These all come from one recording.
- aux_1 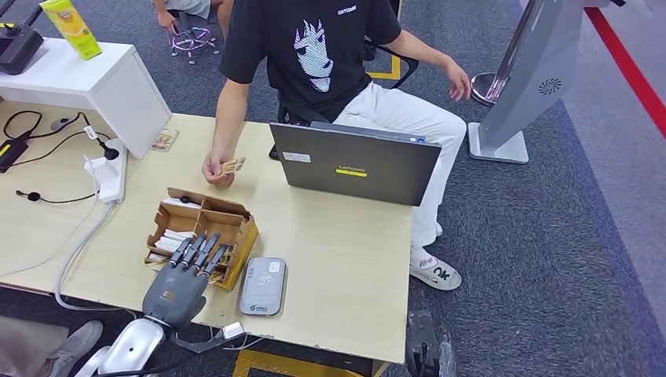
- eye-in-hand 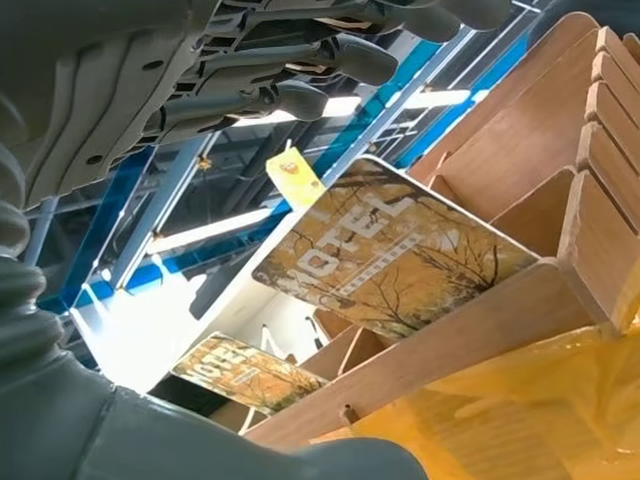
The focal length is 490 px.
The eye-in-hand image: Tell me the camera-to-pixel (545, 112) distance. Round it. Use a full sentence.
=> Pixel (545, 112) is at a depth of 0.18m.
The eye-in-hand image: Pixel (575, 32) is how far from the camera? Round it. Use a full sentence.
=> The camera sees pixel (575, 32) at a depth of 0.18m.
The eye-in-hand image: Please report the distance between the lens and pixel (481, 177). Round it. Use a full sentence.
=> The estimated depth of pixel (481, 177) from the camera is 0.20m.
